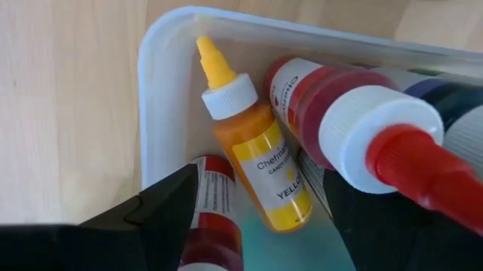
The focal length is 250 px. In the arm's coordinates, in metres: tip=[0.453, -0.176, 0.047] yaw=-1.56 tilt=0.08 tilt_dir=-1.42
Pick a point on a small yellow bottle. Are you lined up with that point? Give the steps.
Small yellow bottle: at (247, 132)
Going straight down, the gripper lands at: (258, 157)
Gap right in the image ≈ -0.007 m
Gap up in the image ≈ 0.013 m
Image right, in the arm's axes = (cos(yaw), sin(yaw)) = (cos(-1.56), sin(-1.56)) = (0.011, -1.000)
Image up, in the arm's axes = (-sin(yaw), cos(yaw)) = (1.000, 0.011)
Move = gap right · image right + gap up · image up = -0.007 · (0.011, -1.000) + 0.013 · (1.000, 0.011) = (0.013, 0.007) m
New position = tip + move = (0.453, -0.176) + (0.013, 0.007) = (0.466, -0.169) m
Length of the move = √(0.013² + 0.007²) = 0.015 m
Lined up (within 0.02 m)? 0.015 < 0.02, so yes
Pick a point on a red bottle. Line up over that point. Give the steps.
Red bottle: at (212, 253)
Going straight down, the gripper lands at: (258, 157)
Gap right in the image ≈ -0.023 m
Gap up in the image ≈ -0.021 m
Image right, in the arm's axes = (cos(yaw), sin(yaw)) = (cos(-1.56), sin(-1.56)) = (0.011, -1.000)
Image up, in the arm's axes = (-sin(yaw), cos(yaw)) = (1.000, 0.011)
Move = gap right · image right + gap up · image up = -0.023 · (0.011, -1.000) + (-0.021) · (1.000, 0.011) = (-0.021, 0.023) m
New position = tip + move = (0.453, -0.176) + (-0.021, 0.023) = (0.432, -0.153) m
Length of the move = √((-0.021)² + 0.023²) = 0.031 m
Already lined up (within 0.02 m)? 0.031 ≥ 0.02, so no
